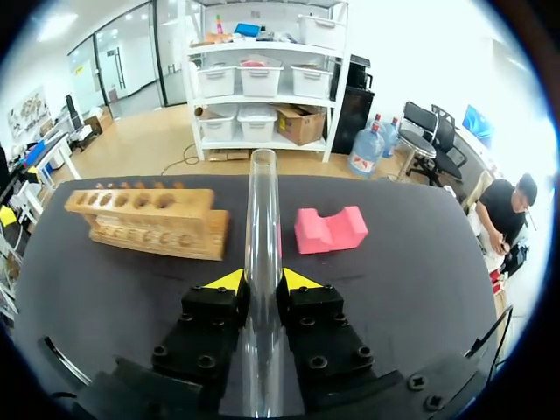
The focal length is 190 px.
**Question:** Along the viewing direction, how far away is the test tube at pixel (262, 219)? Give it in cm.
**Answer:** Close to 11.7 cm.

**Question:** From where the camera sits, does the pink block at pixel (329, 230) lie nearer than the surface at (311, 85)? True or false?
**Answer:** true

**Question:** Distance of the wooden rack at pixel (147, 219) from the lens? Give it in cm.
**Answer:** Its depth is about 15.0 cm.

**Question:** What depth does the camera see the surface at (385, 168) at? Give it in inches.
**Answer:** I'd estimate 64.4 in.

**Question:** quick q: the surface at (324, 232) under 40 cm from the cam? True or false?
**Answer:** true

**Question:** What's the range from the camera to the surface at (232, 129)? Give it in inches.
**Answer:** 56.3 in from the camera.

